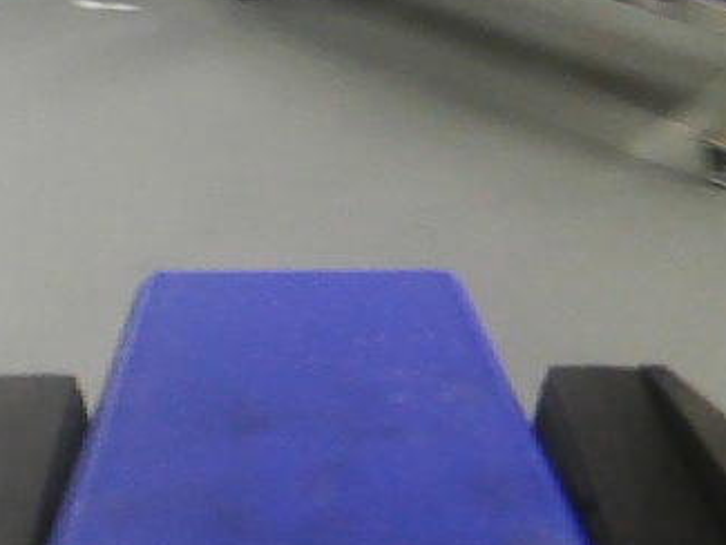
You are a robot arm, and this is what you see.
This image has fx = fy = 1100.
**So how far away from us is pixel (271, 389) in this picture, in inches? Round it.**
4

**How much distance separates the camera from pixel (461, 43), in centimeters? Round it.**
292

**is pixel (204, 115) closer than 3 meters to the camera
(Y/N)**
Y

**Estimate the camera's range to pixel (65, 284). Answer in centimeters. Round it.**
180

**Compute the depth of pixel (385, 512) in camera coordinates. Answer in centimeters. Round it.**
9

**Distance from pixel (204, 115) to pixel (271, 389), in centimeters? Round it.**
230

